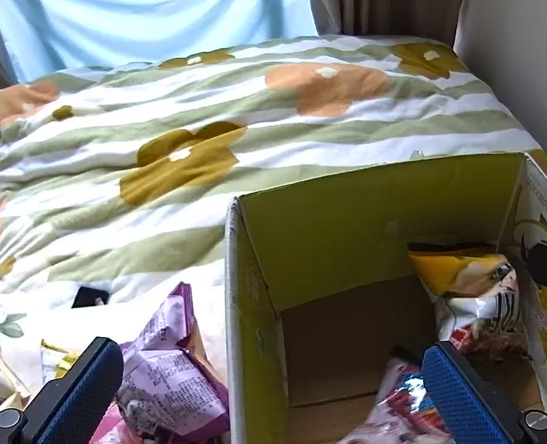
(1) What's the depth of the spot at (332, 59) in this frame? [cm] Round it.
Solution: about 99 centimetres
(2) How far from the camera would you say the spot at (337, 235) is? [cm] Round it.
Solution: about 30 centimetres
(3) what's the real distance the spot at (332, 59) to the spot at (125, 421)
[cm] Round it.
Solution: about 102 centimetres
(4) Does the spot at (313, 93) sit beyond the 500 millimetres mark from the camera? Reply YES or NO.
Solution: YES
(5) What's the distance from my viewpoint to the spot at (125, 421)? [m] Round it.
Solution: about 0.23 metres
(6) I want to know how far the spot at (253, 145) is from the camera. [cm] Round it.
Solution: about 77 centimetres
